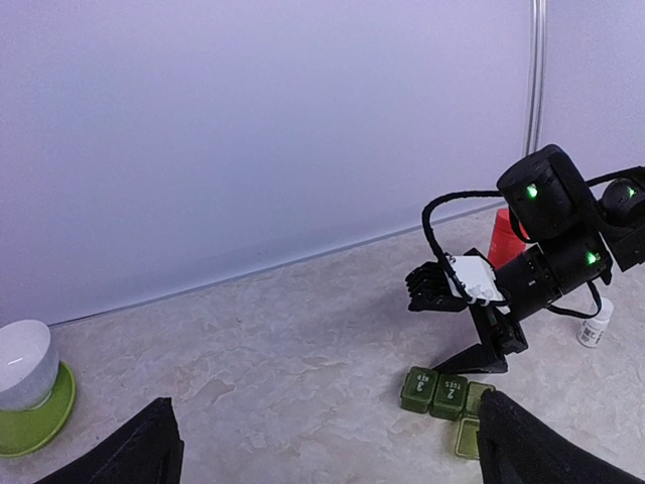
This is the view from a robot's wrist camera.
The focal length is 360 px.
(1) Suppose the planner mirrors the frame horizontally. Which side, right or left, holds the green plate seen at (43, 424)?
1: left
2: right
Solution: 2
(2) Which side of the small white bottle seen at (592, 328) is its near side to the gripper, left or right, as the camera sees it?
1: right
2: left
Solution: 2
